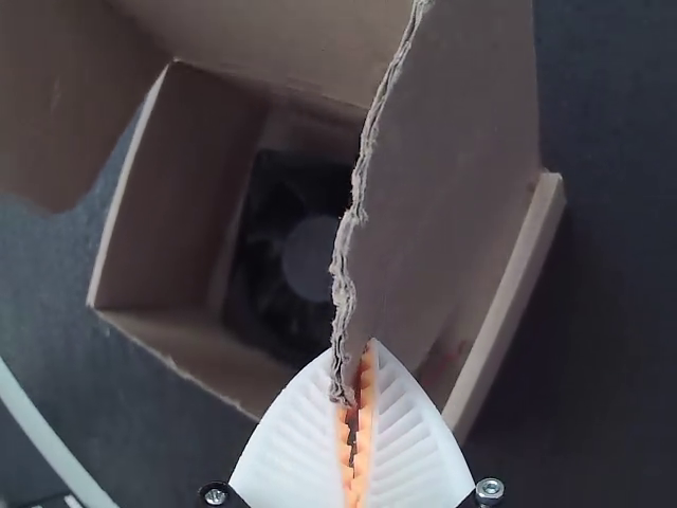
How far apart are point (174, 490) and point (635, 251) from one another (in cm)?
31.0

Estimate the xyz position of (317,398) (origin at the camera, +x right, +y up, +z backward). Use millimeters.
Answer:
(-6, -28, -123)

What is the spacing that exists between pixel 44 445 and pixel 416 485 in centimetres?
41.3

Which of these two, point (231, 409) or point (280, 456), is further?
point (231, 409)

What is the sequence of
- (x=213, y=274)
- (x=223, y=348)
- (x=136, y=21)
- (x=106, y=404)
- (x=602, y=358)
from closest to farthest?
(x=136, y=21), (x=602, y=358), (x=223, y=348), (x=213, y=274), (x=106, y=404)

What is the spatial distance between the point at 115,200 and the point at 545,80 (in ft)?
0.683

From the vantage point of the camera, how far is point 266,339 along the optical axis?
11.29 inches

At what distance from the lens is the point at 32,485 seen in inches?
16.22

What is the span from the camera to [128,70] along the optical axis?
0.721 feet

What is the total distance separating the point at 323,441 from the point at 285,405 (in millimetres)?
13

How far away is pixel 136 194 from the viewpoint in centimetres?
24.6

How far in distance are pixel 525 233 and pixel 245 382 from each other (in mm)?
132

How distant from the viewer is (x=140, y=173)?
0.243m

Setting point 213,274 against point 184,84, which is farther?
point 213,274

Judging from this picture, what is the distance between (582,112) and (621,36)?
0.049 meters

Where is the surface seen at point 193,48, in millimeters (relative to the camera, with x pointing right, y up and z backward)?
(-65, 92, -223)

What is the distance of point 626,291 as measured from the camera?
239 millimetres

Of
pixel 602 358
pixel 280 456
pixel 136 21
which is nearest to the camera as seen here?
pixel 280 456

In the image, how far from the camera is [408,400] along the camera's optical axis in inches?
4.77

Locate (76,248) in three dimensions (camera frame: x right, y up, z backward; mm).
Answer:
(-194, 13, -378)

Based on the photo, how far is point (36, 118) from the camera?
0.190 meters

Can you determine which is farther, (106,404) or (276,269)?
(106,404)

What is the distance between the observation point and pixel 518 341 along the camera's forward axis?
0.259 m
